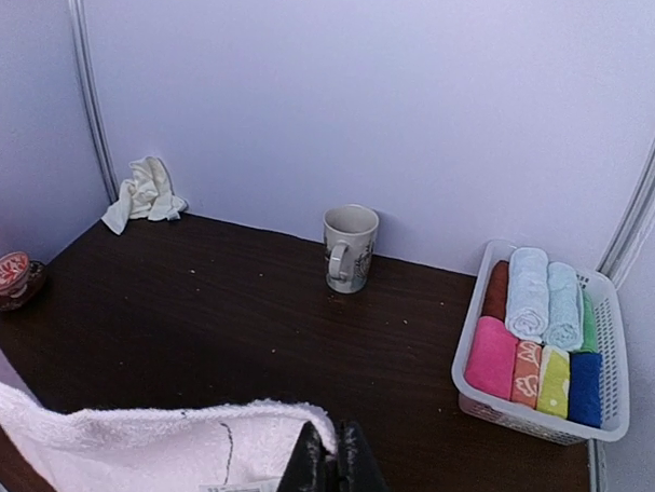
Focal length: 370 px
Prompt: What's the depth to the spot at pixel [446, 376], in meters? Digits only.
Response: 0.518

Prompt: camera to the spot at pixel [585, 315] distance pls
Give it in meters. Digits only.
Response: 0.498

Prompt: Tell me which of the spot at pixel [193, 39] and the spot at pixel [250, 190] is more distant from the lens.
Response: spot at pixel [250, 190]

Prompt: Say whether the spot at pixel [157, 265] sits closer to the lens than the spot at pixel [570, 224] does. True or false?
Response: false

